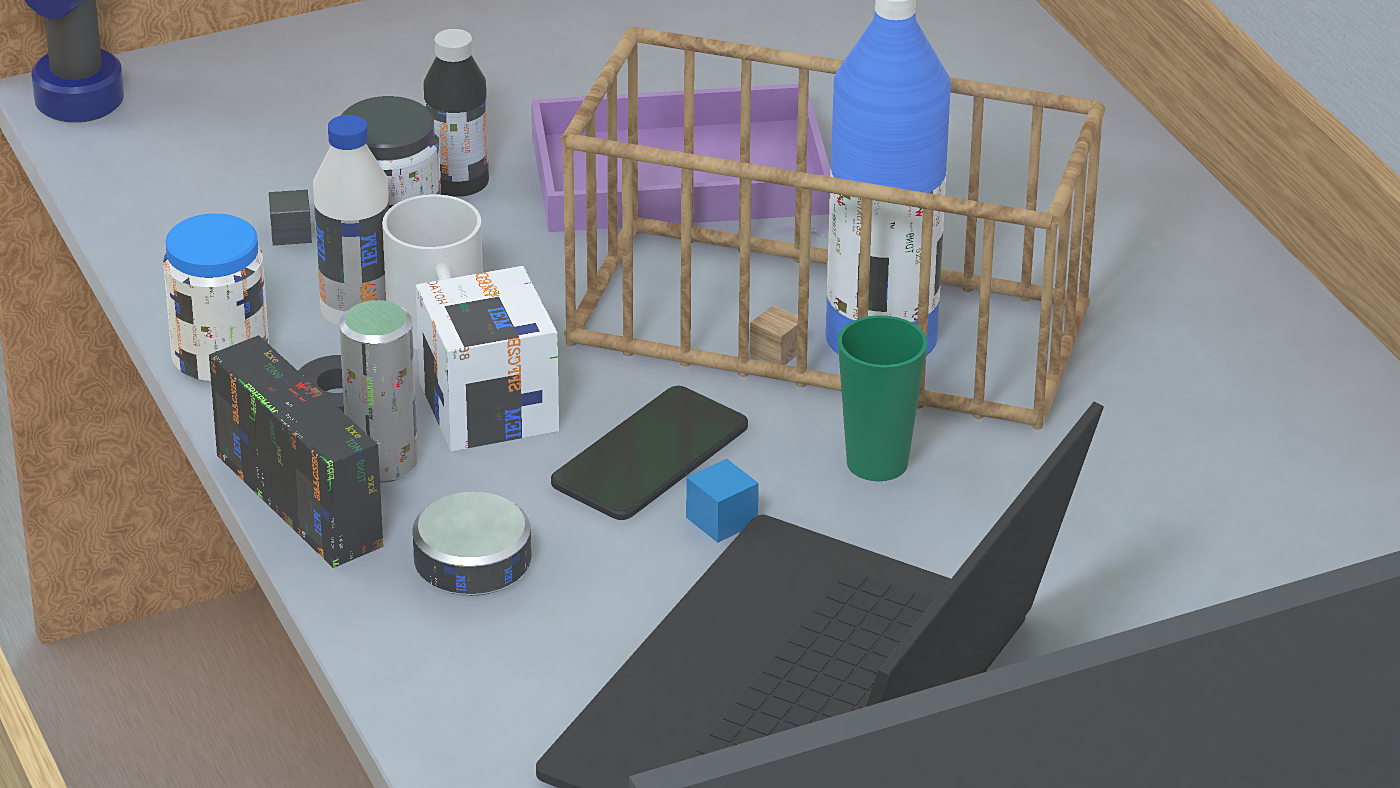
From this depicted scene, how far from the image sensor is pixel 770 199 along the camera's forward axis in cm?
321.1

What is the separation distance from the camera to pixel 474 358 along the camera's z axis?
9.576 ft

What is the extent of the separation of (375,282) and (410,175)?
8.9 cm

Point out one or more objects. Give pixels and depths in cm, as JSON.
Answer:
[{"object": "block", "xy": [774, 336], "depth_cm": 303.9}, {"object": "bottle", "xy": [349, 220], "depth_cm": 303.2}]

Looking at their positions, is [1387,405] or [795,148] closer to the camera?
[1387,405]

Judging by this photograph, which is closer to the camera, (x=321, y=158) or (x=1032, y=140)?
(x=1032, y=140)

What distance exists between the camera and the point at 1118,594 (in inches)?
111.47

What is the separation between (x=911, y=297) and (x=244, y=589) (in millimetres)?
1033

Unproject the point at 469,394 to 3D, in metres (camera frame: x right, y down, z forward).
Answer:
(-0.172, 0.000, 2.937)

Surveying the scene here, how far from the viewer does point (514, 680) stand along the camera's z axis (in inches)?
108.25

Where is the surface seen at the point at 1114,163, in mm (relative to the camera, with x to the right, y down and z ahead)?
(347, -193, 3292)

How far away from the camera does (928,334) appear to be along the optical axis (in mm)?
3056

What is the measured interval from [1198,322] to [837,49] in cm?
49.3

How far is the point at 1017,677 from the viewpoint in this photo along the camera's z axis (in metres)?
2.190

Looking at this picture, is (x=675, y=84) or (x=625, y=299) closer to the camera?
(x=625, y=299)

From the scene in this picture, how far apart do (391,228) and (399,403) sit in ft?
0.716

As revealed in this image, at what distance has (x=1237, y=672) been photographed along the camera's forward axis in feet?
7.389

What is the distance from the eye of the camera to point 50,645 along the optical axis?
374.7 centimetres
